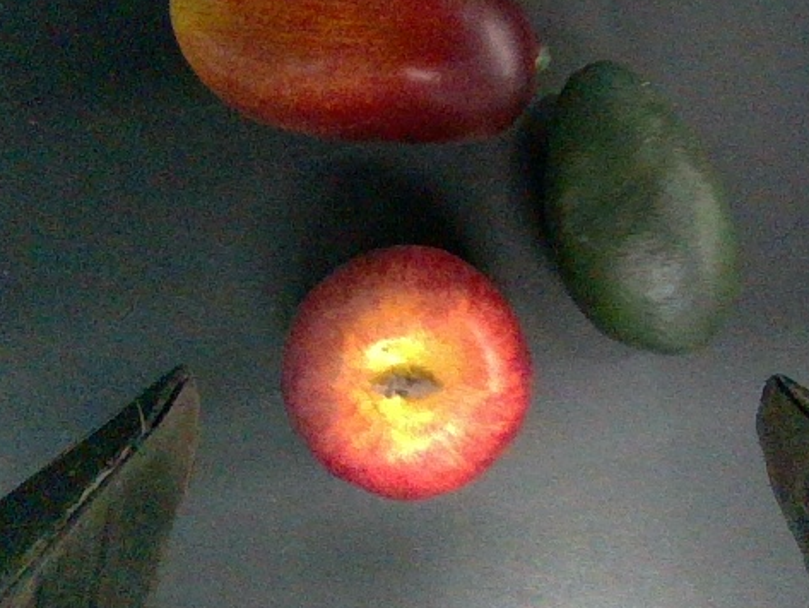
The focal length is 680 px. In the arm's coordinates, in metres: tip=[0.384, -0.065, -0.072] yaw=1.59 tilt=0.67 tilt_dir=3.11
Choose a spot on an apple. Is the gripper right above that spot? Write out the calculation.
Apple: at (407, 372)
Where the gripper would land: (434, 372)
Gap right in the image ≈ -0.007 m
Gap up in the image ≈ 0.000 m
Image right, in the arm's axes = (cos(yaw), sin(yaw)) = (cos(1.59), sin(1.59)) = (-0.019, 1.000)
Image up, in the arm's axes = (-sin(yaw), cos(yaw)) = (-1.000, -0.019)
Move = gap right * image right + gap up * image up = -0.007 * (-0.019, 1.000) + 0.000 * (-1.000, -0.019) = (0.000, -0.007) m
New position = tip + move = (0.384, -0.065) + (0.000, -0.007) = (0.384, -0.072) m
Distance to move = sqrt(0.000^2 + (-0.007)^2) = 0.007 m
Lined up (within 0.02 m)? 0.007 < 0.02, so yes
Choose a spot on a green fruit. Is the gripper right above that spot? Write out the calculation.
Green fruit: at (638, 206)
Where the gripper would land: (434, 372)
Gap right in the image ≈ 0.060 m
Gap up in the image ≈ 0.049 m
Image right, in the arm's axes = (cos(yaw), sin(yaw)) = (cos(1.59), sin(1.59)) = (-0.019, 1.000)
Image up, in the arm's axes = (-sin(yaw), cos(yaw)) = (-1.000, -0.019)
Move = gap right * image right + gap up * image up = 0.060 * (-0.019, 1.000) + 0.049 * (-1.000, -0.019) = (-0.050, 0.059) m
New position = tip + move = (0.384, -0.065) + (-0.050, 0.059) = (0.334, -0.006) m
Distance to move = sqrt((-0.050)^2 + 0.059^2) = 0.077 m
Lined up (within 0.02 m)? 0.077 >= 0.02, so no
